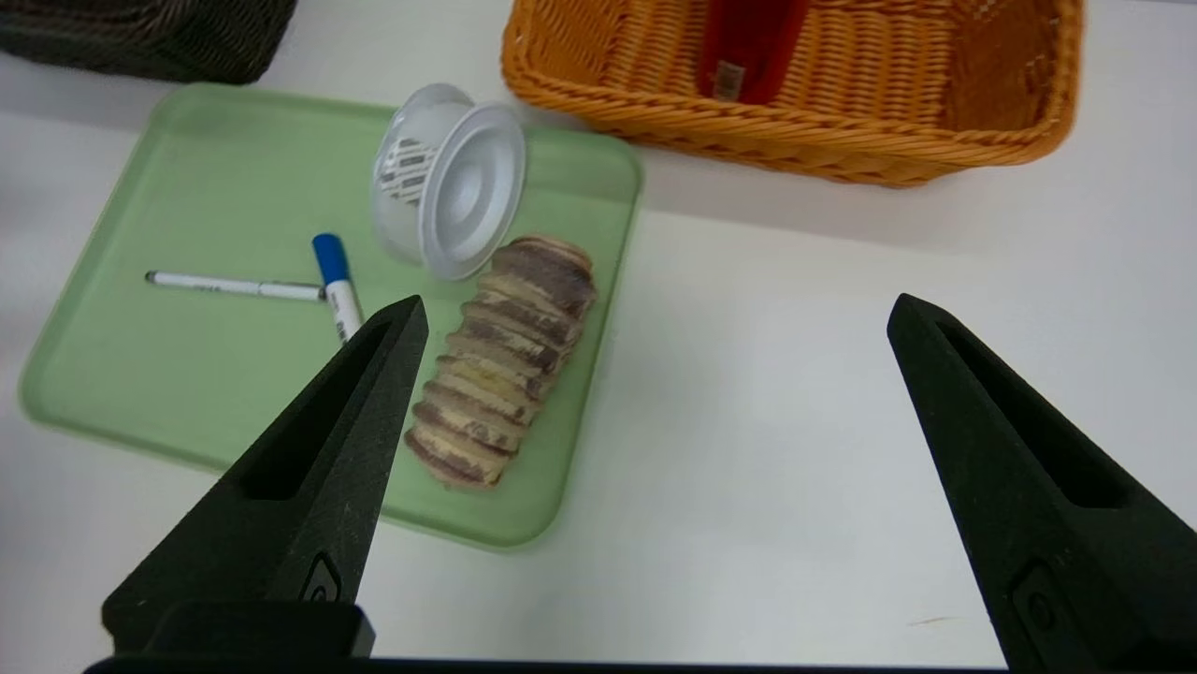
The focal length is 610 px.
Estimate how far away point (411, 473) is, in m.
0.36
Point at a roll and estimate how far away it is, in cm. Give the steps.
Pixel: (505, 360)
Endpoints: (435, 478), (565, 243)
Apparent span = sqrt((565 - 435)^2 + (478 - 243)^2) = 269 px
True span: about 15.1 cm
Depth = focal length * true span / apparent span = 610 * 15.1 / 269 = 34.2 cm
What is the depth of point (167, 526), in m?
0.37
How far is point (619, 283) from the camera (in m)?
0.38
